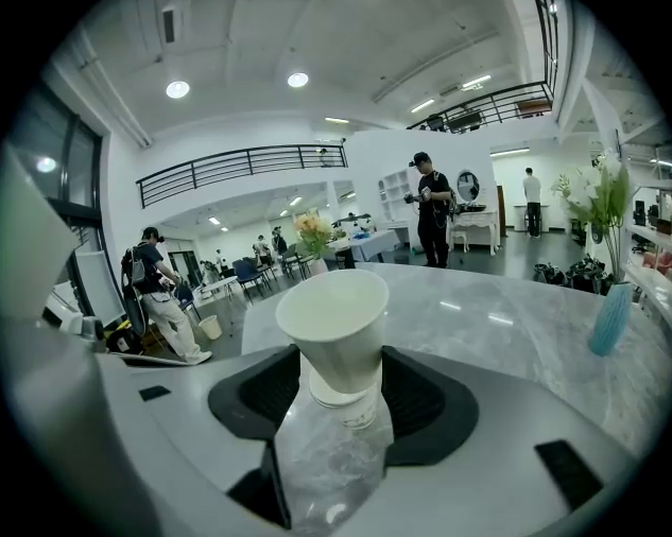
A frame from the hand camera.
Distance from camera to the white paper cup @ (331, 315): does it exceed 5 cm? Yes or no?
yes
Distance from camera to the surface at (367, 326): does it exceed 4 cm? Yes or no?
yes
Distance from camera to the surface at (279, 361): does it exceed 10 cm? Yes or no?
no
